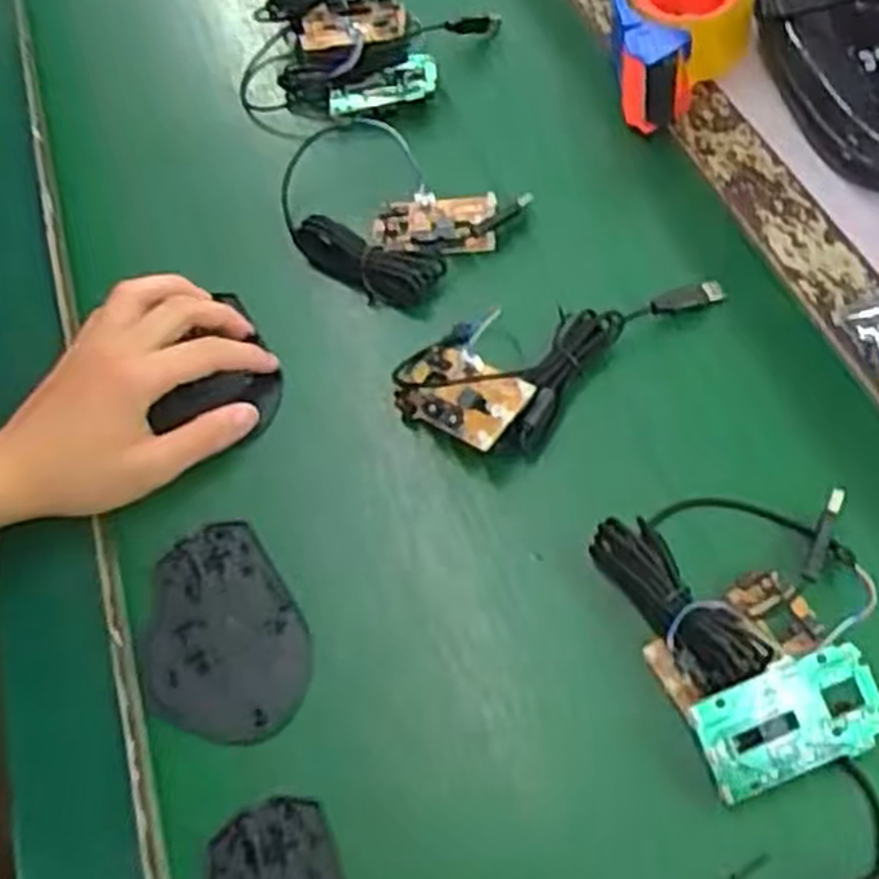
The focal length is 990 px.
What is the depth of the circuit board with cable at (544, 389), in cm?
56.5
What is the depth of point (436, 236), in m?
0.629
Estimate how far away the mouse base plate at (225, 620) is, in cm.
47.8
